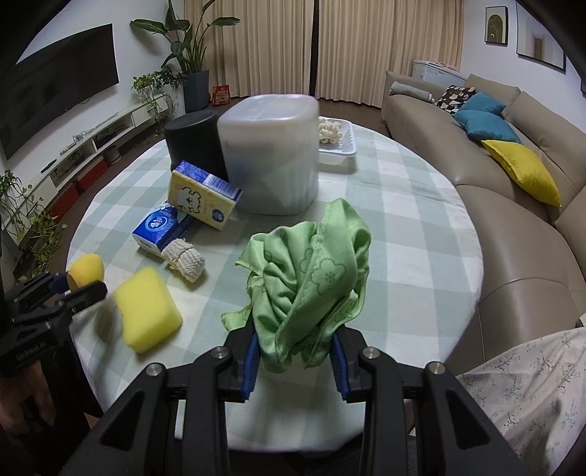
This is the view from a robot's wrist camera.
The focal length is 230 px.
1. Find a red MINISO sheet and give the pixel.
I don't see the red MINISO sheet anywhere in the frame.
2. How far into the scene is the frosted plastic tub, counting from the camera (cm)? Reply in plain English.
From where the picture was taken, the frosted plastic tub is about 19.0 cm away.
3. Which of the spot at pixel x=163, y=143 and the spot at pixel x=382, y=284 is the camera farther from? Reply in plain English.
Seen from the camera, of the spot at pixel x=163, y=143 and the spot at pixel x=382, y=284 the further one is the spot at pixel x=163, y=143.
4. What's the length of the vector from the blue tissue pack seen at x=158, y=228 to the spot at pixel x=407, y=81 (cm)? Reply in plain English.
A string stretched from the blue tissue pack seen at x=158, y=228 to the spot at pixel x=407, y=81 would measure 223.7 cm.
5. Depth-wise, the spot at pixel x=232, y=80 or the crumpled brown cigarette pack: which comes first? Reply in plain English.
There isn't a crumpled brown cigarette pack in this view.
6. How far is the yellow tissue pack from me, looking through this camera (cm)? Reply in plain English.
From the lens, the yellow tissue pack is about 21.2 cm away.
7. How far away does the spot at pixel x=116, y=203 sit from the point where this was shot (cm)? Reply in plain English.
The camera is separated from the spot at pixel x=116, y=203 by 29.5 cm.
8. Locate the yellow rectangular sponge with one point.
x=146, y=308
